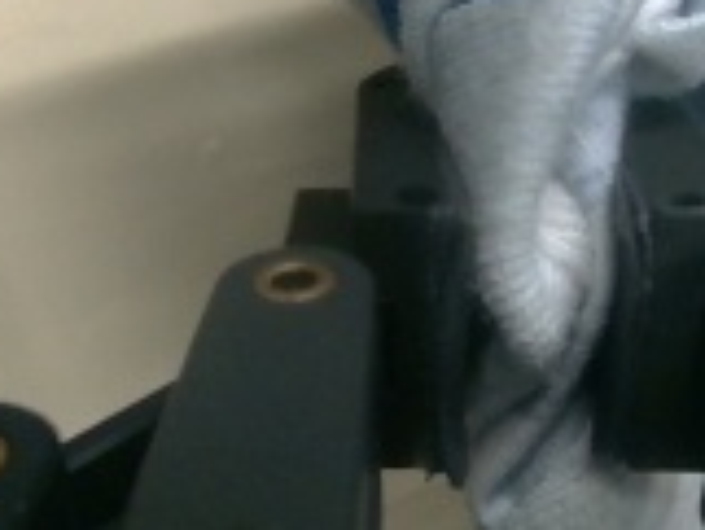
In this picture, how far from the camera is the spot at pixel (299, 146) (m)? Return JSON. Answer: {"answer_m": 0.261}
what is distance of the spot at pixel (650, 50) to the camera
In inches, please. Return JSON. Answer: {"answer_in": 3.5}
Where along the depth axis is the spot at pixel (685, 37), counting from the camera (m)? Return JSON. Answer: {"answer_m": 0.088}
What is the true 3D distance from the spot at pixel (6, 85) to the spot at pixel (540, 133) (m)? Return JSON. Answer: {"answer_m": 0.205}
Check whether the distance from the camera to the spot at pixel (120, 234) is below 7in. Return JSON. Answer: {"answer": false}
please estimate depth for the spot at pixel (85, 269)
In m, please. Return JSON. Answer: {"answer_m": 0.240}
